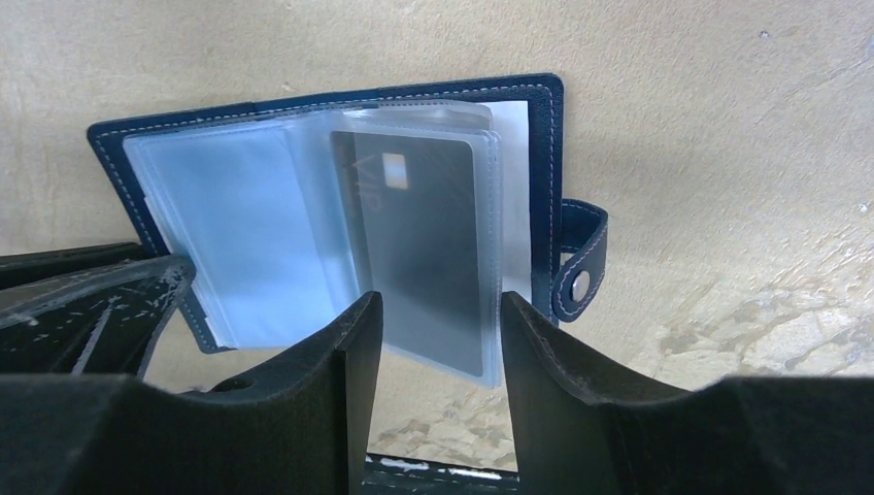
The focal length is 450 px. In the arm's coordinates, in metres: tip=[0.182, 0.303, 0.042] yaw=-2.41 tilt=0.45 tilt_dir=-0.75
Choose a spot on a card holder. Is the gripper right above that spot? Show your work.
Card holder: pixel (569, 222)
Spot straight below the gripper: (442, 285)
Offset right in the picture ≈ 0.043 m
Offset up in the picture ≈ 0.023 m
Picture right, in the arm's axes = (cos(yaw), sin(yaw)) = (cos(-2.41), sin(-2.41)) = (-0.744, -0.668)
Picture up, in the arm's axes = (-sin(yaw), cos(yaw)) = (0.668, -0.744)
Move = offset right × picture right + offset up × picture up = 0.043 × (-0.744, -0.668) + 0.023 × (0.668, -0.744) = (-0.017, -0.046) m
Target = tip + move = (0.182, 0.303) + (-0.017, -0.046) = (0.165, 0.257) m
Distance to move = √((-0.017)² + (-0.046)²) = 0.049 m
Lined up (within 0.02 m)? 0.049 ≥ 0.02, so no
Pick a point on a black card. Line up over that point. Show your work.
Black card: pixel (408, 195)
Spot straight below the gripper: (442, 285)
Offset right in the picture ≈ -0.012 m
Offset up in the picture ≈ 0.032 m
Picture right, in the arm's axes = (cos(yaw), sin(yaw)) = (cos(-2.41), sin(-2.41)) = (-0.744, -0.668)
Picture up, in the arm's axes = (-sin(yaw), cos(yaw)) = (0.668, -0.744)
Move = offset right × picture right + offset up × picture up = -0.012 × (-0.744, -0.668) + 0.032 × (0.668, -0.744) = (0.030, -0.016) m
Target = tip + move = (0.182, 0.303) + (0.030, -0.016) = (0.212, 0.287) m
Distance to move = √(0.030² + (-0.016)²) = 0.034 m
Lined up before the move (within 0.02 m)? 0.034 ≥ 0.02, so no
